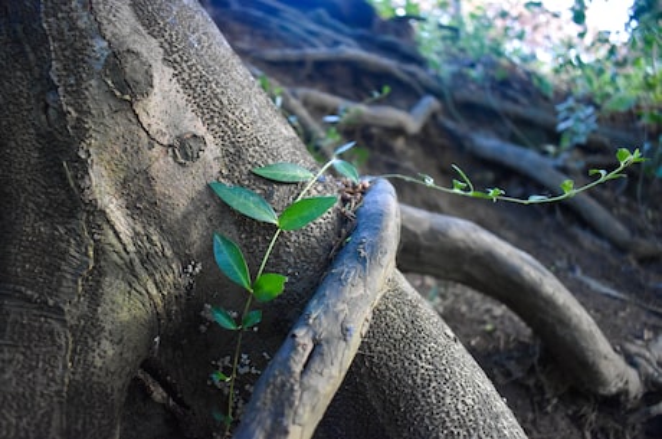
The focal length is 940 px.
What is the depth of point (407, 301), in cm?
54.0
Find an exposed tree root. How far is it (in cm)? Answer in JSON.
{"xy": [517, 292], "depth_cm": 75.4}
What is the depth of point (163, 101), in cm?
49.7
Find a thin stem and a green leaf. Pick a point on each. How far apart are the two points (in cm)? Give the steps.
Thin stem: pixel (513, 199), depth ≈ 54.0 cm
Green leaf: pixel (245, 202), depth ≈ 49.9 cm
Offset in the image plane ≈ 15.0 cm
Depth offset = 54.0 - 49.9 = 4.1 cm
Distance = sqrt(offset in the image plane^2 + depth offset^2) = sqrt(15.0^2 + 4.1^2) = 15.6 cm
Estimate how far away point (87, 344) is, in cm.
47.5
